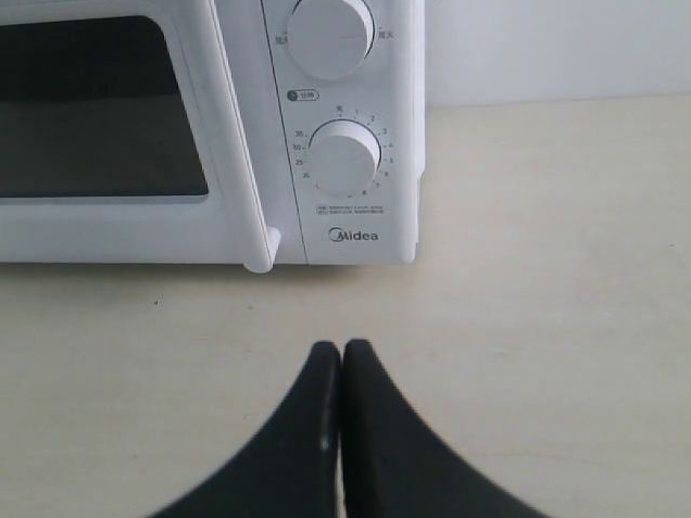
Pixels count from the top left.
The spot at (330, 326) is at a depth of 0.376 m.
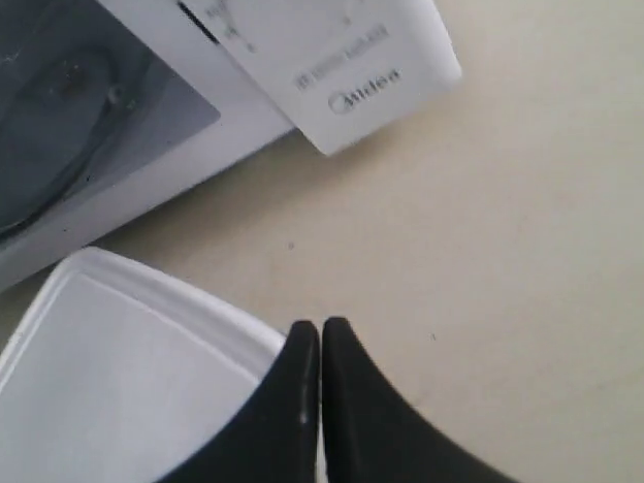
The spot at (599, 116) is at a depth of 0.225 m.
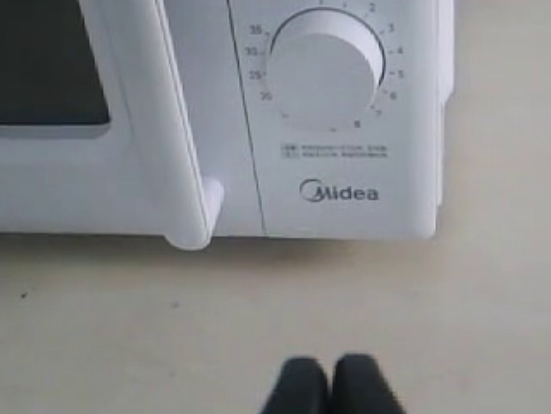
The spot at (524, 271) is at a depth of 0.389 m.
